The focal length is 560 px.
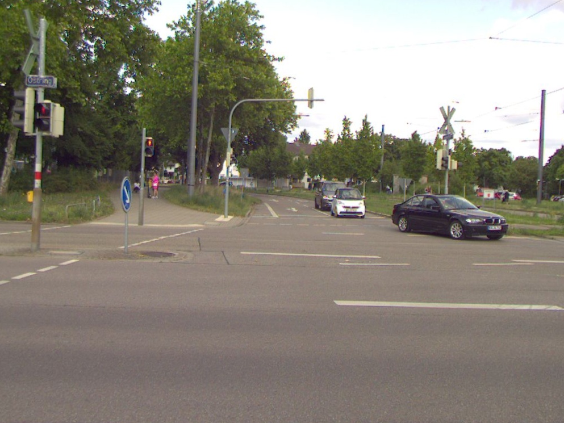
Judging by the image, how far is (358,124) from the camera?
4394 centimetres

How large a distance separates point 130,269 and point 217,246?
332 centimetres

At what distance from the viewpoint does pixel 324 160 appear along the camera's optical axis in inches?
2273

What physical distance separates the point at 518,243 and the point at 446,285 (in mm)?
8319

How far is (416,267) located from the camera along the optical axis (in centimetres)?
1007

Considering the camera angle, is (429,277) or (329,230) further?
(329,230)

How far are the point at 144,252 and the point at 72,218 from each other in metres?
9.04

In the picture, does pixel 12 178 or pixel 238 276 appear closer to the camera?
pixel 238 276

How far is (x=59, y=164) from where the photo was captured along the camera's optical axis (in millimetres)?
34252

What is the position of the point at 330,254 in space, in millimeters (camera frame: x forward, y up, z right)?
(11457, -828, 960)

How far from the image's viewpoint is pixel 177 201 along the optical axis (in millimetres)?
28946

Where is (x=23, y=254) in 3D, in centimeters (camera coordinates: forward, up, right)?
(938, -73, -450)

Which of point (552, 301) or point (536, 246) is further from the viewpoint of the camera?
point (536, 246)

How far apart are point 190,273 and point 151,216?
501 inches

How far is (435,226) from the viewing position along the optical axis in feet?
62.3

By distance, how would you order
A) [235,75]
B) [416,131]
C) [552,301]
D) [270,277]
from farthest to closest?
1. [416,131]
2. [235,75]
3. [270,277]
4. [552,301]

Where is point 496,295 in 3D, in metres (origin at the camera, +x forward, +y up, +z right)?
(7.99, -1.09, 2.88)

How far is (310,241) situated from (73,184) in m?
22.5

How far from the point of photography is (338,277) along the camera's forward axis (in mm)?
8778

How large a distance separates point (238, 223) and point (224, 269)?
36.0ft

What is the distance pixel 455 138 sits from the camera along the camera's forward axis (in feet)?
162

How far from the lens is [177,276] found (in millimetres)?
8257

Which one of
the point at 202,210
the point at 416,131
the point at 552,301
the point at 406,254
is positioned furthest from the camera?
the point at 416,131
